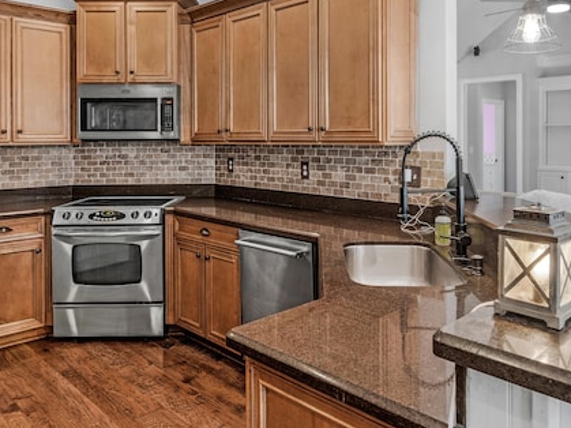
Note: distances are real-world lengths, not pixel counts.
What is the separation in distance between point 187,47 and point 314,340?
3295 mm

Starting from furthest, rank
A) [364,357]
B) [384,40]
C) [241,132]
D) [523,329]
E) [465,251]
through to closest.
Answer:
[241,132] > [384,40] > [465,251] > [364,357] > [523,329]

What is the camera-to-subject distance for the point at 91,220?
3698mm

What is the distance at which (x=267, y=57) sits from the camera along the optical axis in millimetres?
3426

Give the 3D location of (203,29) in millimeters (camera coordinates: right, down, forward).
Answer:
(-594, -1354, 3924)

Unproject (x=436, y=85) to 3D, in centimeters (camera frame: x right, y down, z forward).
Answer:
(85, -72, 289)

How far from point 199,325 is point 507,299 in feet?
9.77

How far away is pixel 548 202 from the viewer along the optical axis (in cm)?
312

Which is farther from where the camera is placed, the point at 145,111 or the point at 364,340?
the point at 145,111

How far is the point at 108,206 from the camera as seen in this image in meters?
3.81

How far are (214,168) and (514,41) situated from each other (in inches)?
101

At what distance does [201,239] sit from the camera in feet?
11.6

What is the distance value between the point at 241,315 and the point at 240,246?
1.37 ft

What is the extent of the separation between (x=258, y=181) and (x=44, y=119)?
1.62m

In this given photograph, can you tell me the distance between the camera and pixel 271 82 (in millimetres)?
3416

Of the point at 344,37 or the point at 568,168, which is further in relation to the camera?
the point at 568,168

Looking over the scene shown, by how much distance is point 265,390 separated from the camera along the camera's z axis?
126cm

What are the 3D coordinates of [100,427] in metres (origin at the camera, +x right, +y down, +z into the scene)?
(-0.86, 1.00, 2.69)

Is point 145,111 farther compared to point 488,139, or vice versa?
point 488,139

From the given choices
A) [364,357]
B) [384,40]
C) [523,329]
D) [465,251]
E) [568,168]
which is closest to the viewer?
[523,329]

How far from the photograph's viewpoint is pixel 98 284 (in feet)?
12.3

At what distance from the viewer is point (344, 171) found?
3.47 m

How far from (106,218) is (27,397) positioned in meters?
1.15
